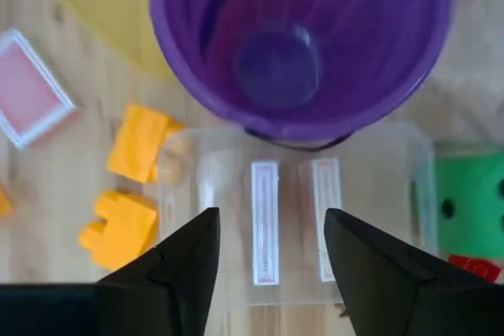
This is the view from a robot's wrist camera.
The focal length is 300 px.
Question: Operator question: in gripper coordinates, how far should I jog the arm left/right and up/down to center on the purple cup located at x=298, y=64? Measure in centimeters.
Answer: Move 3.7 centimeters to the right and 5.2 centimeters up.

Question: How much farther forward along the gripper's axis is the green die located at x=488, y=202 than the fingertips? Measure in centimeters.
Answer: 10.3 centimeters in the pointing direction.

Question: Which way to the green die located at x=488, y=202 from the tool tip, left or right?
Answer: Confirmed: right.

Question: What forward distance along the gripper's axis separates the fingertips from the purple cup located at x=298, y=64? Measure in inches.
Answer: Roughly 8.4 inches.

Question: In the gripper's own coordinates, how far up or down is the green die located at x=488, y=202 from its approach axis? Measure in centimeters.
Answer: The up/down move of the end effector in its own frame that lines it up with the green die located at x=488, y=202 is 4.1 centimeters down.

